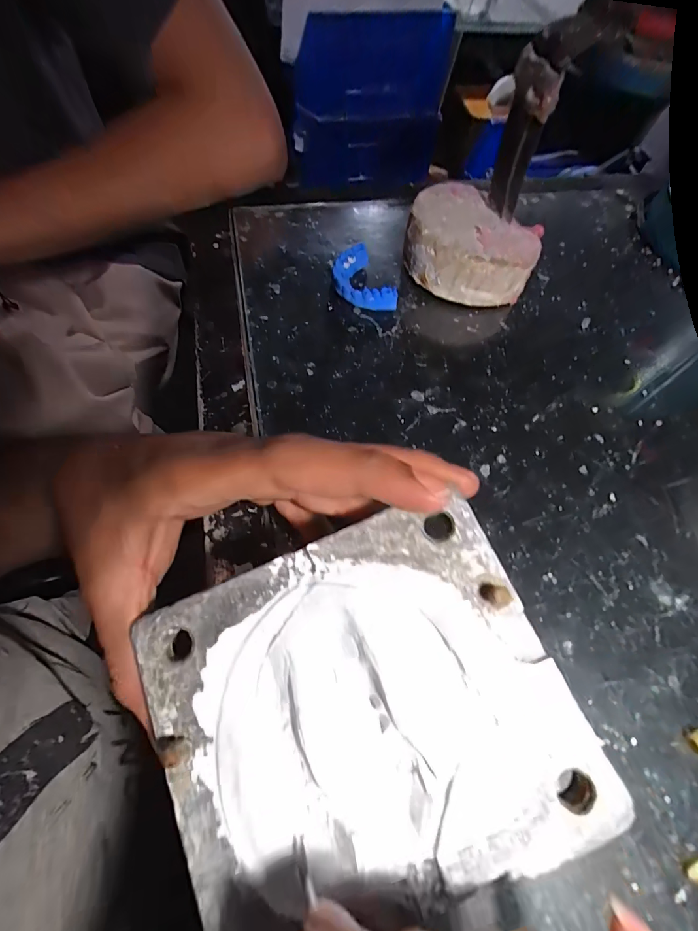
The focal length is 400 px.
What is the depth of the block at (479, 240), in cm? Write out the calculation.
Edge pixels: (403, 244), (541, 244)
True size ≈ 10.1 cm
Size in the image = 541 - 403 = 138 px
Distance = focal length * true size / size in the image = 400 * 10.1 / 138 = 29.3 cm
